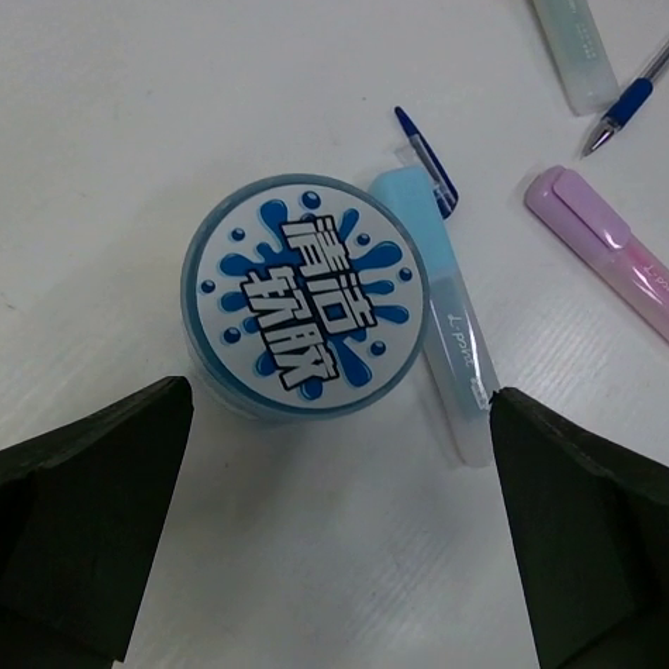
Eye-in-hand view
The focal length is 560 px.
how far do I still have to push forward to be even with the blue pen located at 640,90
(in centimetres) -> 17.5
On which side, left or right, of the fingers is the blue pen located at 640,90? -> right
